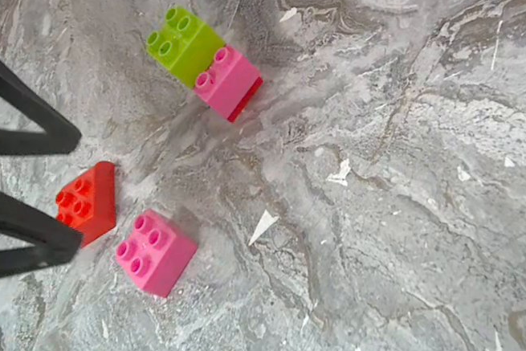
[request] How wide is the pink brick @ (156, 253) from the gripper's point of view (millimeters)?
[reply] 36mm
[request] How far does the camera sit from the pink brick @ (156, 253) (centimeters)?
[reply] 29.2cm
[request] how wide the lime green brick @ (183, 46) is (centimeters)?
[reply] 3.5cm
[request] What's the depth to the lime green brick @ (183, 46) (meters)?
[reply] 0.298m
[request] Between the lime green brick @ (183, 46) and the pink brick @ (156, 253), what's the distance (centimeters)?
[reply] 10.6cm
